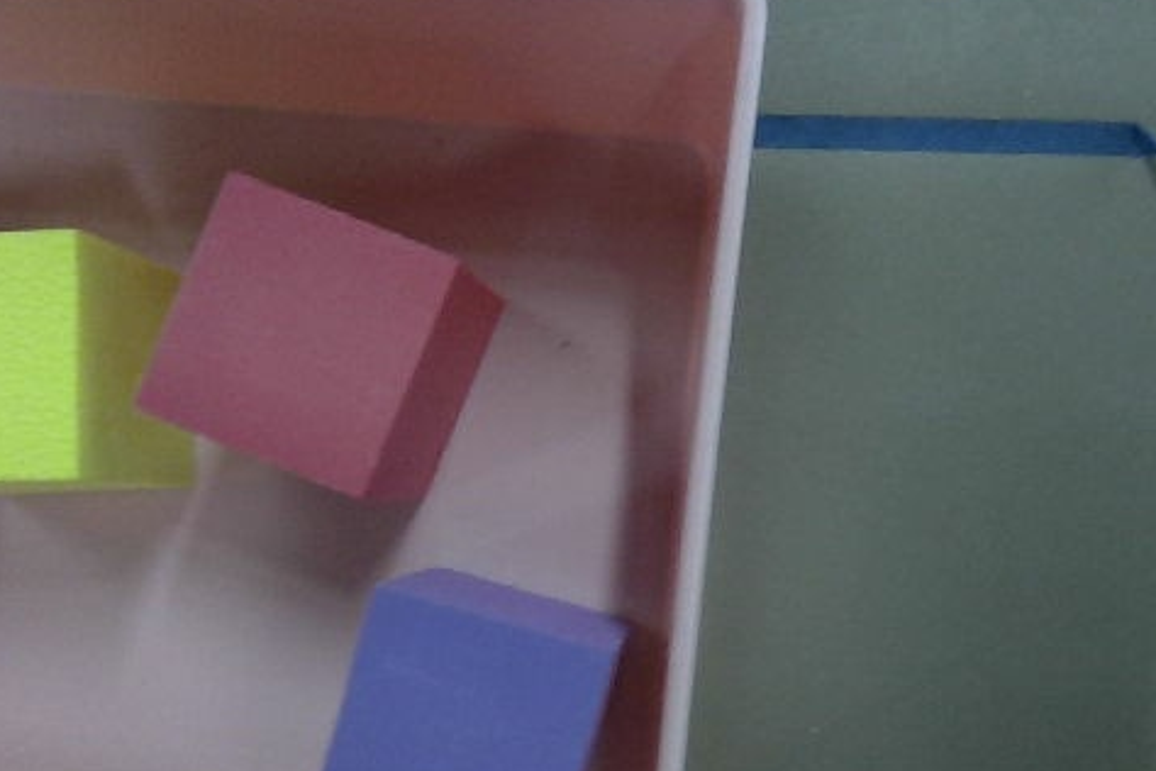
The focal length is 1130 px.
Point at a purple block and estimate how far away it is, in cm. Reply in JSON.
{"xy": [479, 684], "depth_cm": 27.2}
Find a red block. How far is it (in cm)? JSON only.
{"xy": [323, 347], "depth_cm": 27.3}
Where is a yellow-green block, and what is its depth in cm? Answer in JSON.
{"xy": [35, 325], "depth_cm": 27.2}
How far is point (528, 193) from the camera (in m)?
0.333
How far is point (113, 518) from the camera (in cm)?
33.4
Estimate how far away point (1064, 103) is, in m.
0.330
